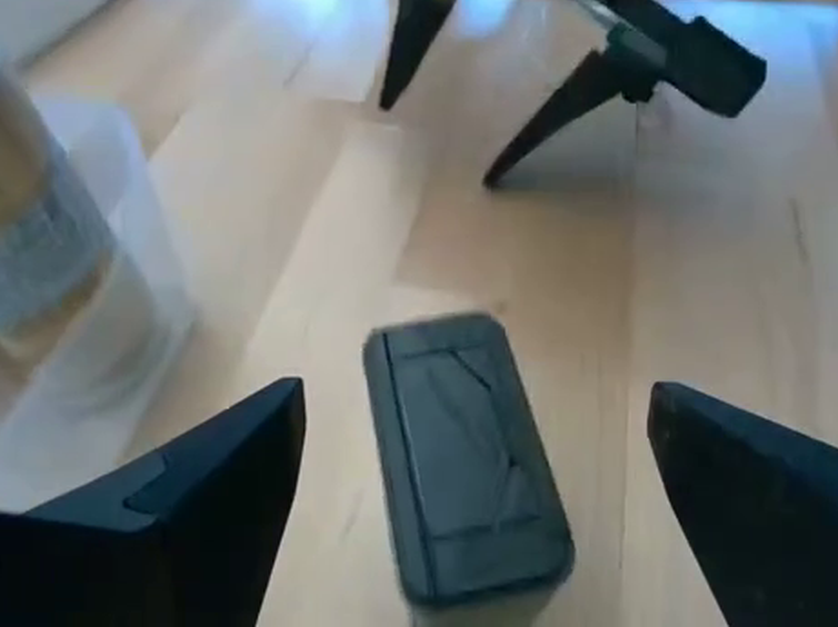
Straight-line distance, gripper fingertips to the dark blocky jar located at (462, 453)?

0.8 centimeters.

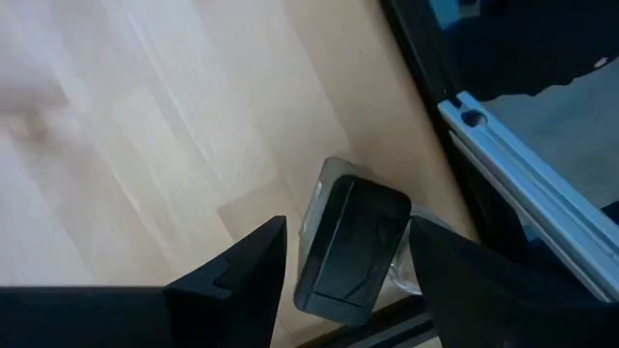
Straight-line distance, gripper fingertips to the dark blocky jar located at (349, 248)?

1.6 centimeters.

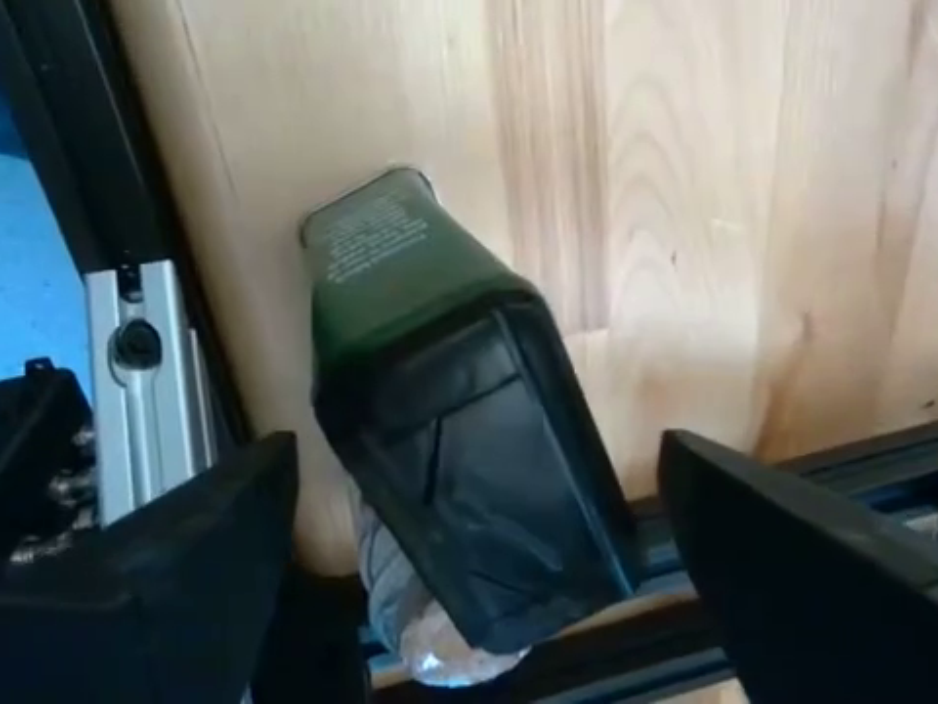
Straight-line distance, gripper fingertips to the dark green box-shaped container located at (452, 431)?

3.4 centimeters.

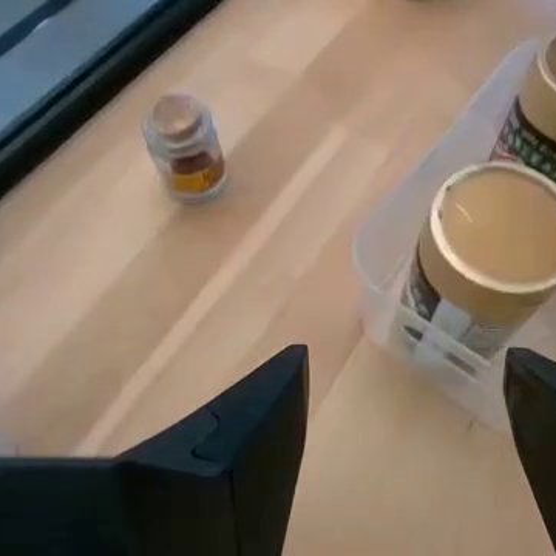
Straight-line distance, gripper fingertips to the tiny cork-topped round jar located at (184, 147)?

22.4 centimeters.

